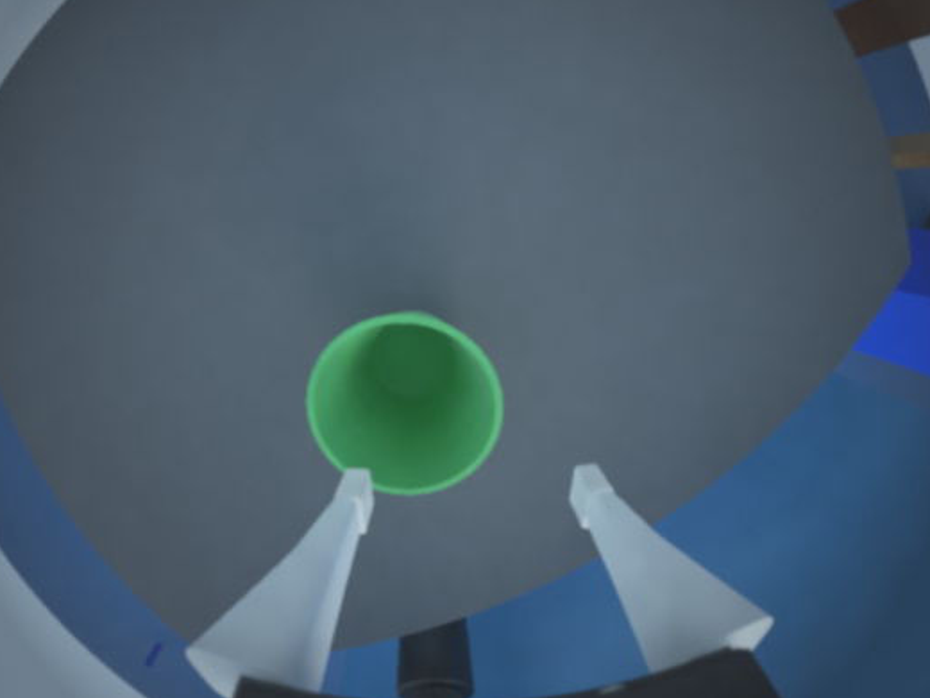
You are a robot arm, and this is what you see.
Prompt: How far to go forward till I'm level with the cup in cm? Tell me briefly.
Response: 10.2 cm from the fingertips.

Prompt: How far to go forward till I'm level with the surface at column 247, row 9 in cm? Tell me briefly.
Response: 11.3 cm from the fingertips.

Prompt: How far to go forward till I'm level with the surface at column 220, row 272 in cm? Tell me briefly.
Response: 11.0 cm from the fingertips.

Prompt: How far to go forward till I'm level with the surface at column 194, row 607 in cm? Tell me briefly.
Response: 10.1 cm from the fingertips.

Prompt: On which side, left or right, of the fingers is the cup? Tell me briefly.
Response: Left, that's it.

